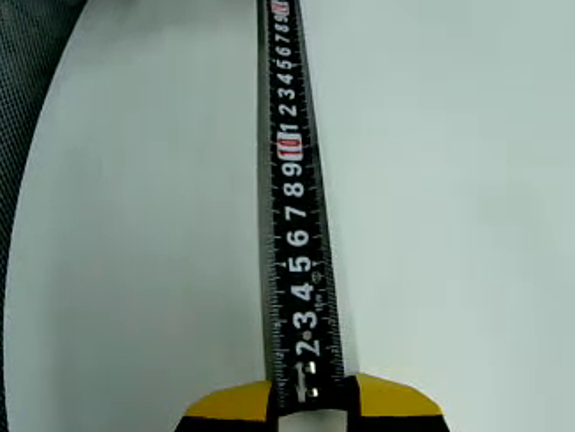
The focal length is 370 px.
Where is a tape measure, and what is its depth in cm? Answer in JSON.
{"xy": [298, 288], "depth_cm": 11.8}
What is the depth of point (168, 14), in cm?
21.0
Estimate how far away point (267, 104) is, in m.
0.162
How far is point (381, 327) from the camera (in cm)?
13.3
